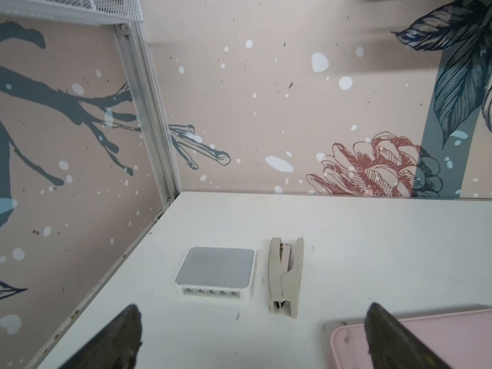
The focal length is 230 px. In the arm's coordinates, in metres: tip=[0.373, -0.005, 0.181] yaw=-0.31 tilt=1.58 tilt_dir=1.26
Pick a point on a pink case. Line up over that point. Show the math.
Pink case: pixel (456, 351)
Where the gripper would land: below the picture
Error right in the picture ≈ 0.173 m
Error up in the picture ≈ 0.056 m
Picture right, in the arm's axes = (cos(yaw), sin(yaw)) = (cos(-0.31), sin(-0.31)) = (0.952, -0.305)
Picture up, in the arm's axes = (-sin(yaw), cos(yaw)) = (0.305, 0.952)
Move = error right × picture right + error up × picture up = 0.173 × (0.952, -0.305) + 0.056 × (0.305, 0.952) = (0.182, 0.001) m
Goal = tip + move = (0.373, -0.005) + (0.182, 0.001) = (0.555, -0.004) m
Distance to move = √(0.182² + 0.001²) = 0.182 m
Lined up to begin with (within 0.02 m)? 0.182 ≥ 0.02, so no
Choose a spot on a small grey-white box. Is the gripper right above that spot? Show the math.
Small grey-white box: pixel (216, 271)
Where the gripper would land: below the picture
Error right in the picture ≈ -0.053 m
Error up in the picture ≈ 0.166 m
Picture right, in the arm's axes = (cos(yaw), sin(yaw)) = (cos(-0.31), sin(-0.31)) = (0.952, -0.305)
Picture up, in the arm's axes = (-sin(yaw), cos(yaw)) = (0.305, 0.952)
Move = error right × picture right + error up × picture up = -0.053 × (0.952, -0.305) + 0.166 × (0.305, 0.952) = (0.000, 0.174) m
Goal = tip + move = (0.373, -0.005) + (0.000, 0.174) = (0.373, 0.169) m
Distance to move = √(0.000² + 0.174²) = 0.174 m
Lined up (within 0.02 m)? 0.174 ≥ 0.02, so no
